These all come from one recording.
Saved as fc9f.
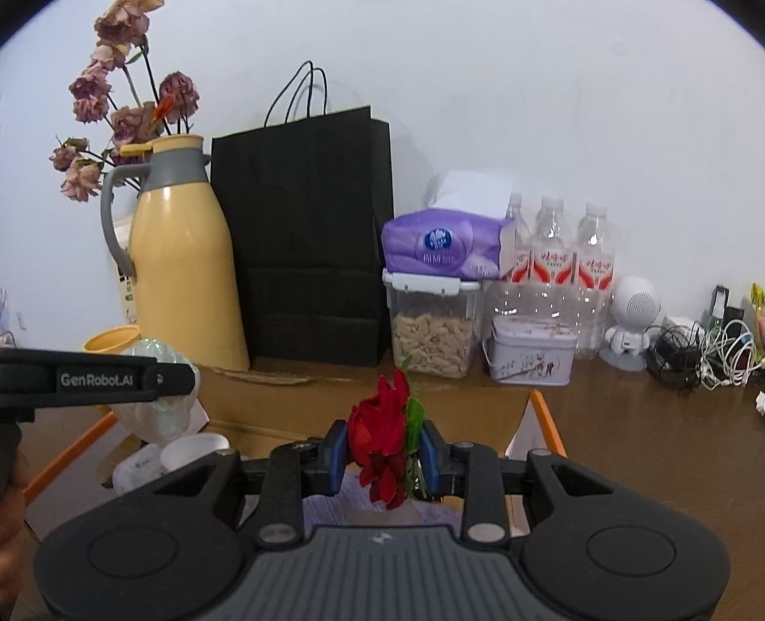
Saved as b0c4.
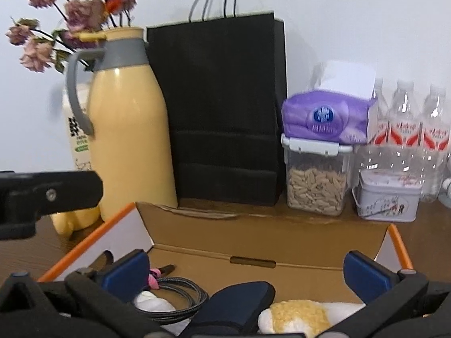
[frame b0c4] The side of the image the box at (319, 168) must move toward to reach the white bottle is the right.
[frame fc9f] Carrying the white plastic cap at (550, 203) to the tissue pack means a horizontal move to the left in the frame.
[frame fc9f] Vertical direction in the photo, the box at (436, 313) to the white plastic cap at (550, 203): up.
